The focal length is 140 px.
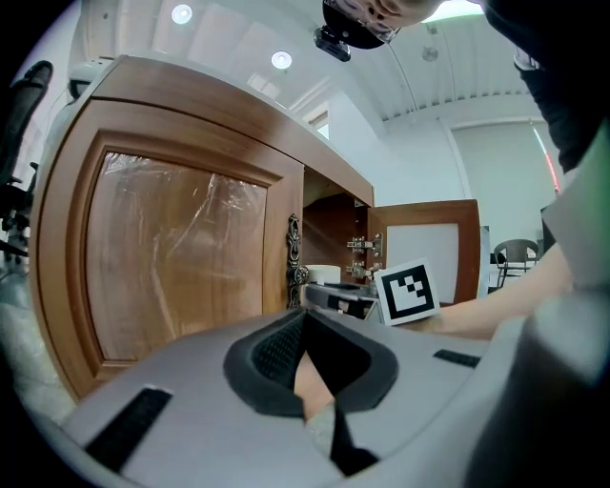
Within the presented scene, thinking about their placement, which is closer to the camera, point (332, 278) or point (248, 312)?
point (248, 312)

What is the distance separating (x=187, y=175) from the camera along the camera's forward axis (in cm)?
10.6

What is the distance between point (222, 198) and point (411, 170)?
2583mm

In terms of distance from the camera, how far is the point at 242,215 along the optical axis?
0.146 metres

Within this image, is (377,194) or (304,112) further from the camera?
(304,112)

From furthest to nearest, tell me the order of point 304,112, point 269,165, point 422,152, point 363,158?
point 304,112, point 363,158, point 422,152, point 269,165

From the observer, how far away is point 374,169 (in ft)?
7.256

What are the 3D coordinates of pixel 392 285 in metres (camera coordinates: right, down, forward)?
(0.112, 0.056, 0.164)

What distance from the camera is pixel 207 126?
0.107m

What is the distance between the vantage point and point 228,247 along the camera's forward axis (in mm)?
135

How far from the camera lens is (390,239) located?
1.085 ft

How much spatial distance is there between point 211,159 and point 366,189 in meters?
0.354

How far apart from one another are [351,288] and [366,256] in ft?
0.505

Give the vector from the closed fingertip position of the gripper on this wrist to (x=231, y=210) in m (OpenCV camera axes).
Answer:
(-0.084, -0.087, 0.028)

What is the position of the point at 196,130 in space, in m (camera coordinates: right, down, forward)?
(-0.107, -0.111, 0.100)

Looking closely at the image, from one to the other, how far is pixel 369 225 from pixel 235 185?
1.084 feet

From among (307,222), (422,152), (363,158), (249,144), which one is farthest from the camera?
(363,158)

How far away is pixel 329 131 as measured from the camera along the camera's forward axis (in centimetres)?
298.8

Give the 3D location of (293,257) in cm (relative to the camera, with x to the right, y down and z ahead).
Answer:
(-1.5, 2.0, 18.1)

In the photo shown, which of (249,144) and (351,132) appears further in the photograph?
(351,132)

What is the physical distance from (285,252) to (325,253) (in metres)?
0.322

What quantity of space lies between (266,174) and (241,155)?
36mm

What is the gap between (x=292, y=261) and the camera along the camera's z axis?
0.593ft

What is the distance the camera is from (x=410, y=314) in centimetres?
14.2

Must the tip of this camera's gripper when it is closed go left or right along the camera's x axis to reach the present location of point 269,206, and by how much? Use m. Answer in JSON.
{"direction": "left", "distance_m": 0.050}

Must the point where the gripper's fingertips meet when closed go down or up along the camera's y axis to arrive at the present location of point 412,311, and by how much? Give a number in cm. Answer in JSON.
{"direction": "down", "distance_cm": 3.1}

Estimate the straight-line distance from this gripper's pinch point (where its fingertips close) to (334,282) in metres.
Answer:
0.180
